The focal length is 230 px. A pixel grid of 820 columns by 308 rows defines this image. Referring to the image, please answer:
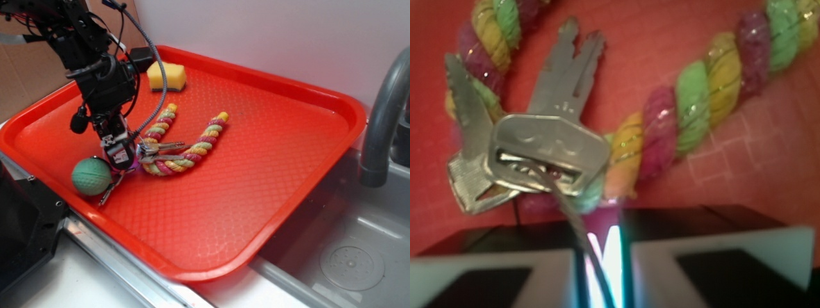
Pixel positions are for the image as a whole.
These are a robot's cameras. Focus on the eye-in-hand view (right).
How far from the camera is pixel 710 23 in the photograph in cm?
6.3

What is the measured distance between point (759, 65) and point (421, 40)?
0.11 meters

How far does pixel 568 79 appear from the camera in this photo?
0.207ft

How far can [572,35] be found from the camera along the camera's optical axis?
0.07 metres

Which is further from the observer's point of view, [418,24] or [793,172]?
[418,24]

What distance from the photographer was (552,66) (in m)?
0.06

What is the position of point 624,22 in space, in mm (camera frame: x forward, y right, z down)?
(66, 3, -38)

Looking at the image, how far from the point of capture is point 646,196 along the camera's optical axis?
0.06m

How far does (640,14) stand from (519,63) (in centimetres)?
4.0

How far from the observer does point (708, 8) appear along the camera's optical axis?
0.06 m

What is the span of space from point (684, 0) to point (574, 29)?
0.03m

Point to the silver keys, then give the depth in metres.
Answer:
(531,144), 0.057 metres

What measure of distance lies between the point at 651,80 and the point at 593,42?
0.064ft

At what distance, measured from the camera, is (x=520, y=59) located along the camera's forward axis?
7.1 cm

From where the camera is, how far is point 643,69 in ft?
0.21

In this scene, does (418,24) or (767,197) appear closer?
(767,197)

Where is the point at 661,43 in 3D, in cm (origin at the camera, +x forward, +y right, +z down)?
(6.4, 1.3, -3.1)
